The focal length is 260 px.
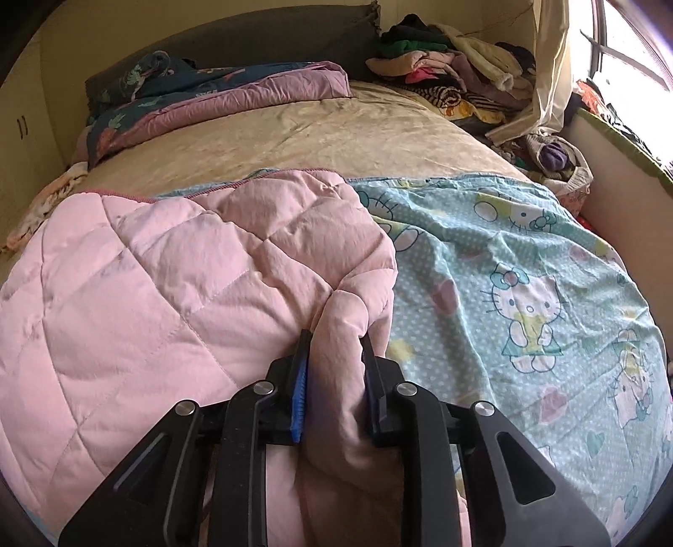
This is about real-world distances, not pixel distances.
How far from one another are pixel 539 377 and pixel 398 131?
533mm

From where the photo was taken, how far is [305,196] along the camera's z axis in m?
0.157

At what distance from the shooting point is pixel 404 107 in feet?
2.139

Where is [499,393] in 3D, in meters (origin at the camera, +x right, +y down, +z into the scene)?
(0.112, 0.079, 0.135)

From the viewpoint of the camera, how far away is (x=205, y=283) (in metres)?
0.108

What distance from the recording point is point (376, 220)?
0.244 m

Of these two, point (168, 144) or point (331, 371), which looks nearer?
point (331, 371)

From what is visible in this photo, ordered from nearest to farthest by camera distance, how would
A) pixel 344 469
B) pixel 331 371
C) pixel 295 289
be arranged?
pixel 344 469
pixel 331 371
pixel 295 289

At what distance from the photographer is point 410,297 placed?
19.7 cm

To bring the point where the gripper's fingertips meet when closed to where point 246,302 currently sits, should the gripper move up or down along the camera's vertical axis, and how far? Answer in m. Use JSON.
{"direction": "up", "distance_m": 0.025}

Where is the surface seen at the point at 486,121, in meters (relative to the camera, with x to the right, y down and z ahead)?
(0.801, -0.821, 1.013)

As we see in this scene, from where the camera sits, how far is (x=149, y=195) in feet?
1.178

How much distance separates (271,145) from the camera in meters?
0.452

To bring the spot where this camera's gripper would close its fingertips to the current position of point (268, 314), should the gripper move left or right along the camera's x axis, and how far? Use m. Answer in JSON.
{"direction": "left", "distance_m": 0.029}

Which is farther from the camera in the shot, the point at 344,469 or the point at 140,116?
the point at 140,116

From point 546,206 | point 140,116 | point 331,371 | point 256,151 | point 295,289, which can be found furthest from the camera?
point 140,116

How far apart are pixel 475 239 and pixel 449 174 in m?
0.184

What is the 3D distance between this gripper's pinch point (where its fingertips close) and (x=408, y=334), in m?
0.069

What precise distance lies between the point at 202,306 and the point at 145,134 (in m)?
1.062

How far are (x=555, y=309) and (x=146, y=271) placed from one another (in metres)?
0.317

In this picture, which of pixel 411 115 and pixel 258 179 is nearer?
pixel 258 179

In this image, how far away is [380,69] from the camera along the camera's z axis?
1.130 m

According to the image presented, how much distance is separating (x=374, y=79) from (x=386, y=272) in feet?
5.692

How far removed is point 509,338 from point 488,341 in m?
0.021

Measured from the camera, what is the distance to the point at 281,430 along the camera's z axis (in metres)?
0.064

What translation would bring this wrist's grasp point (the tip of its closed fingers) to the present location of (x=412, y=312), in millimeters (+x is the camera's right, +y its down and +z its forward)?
(57, -9, 59)

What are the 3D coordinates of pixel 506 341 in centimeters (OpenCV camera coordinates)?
(13.3, 5.0, 16.4)
